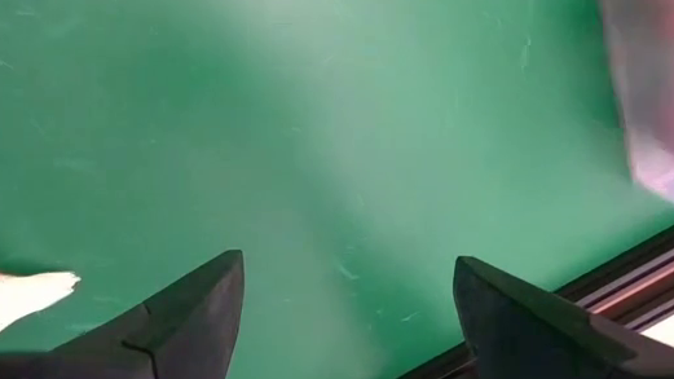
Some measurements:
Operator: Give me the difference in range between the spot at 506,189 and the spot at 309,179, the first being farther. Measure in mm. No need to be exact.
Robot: 44 mm.
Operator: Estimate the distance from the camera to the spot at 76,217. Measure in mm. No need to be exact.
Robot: 206 mm.
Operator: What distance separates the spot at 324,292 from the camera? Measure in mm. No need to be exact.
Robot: 269 mm.
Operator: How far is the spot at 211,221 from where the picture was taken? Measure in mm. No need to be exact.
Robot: 229 mm.
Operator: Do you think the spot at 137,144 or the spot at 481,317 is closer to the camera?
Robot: The spot at 481,317.
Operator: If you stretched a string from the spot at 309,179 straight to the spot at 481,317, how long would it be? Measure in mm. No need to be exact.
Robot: 154 mm.
